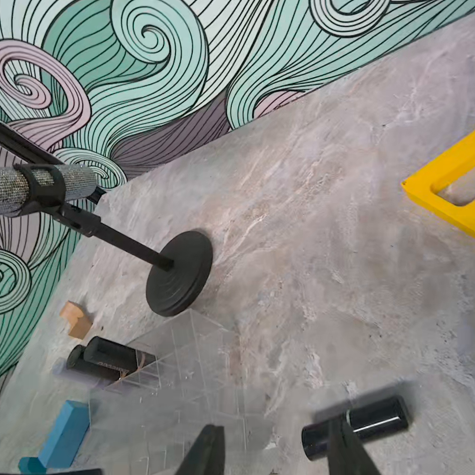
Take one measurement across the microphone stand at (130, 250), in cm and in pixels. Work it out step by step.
True span ≈ 18.8 cm
Endpoints: (25, 203), (204, 284)
Span in the image = sqrt((204 - 25)^2 + (284 - 203)^2) = 196 px
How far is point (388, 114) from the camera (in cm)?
31.7
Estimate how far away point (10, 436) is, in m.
0.50
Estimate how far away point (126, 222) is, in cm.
55.9
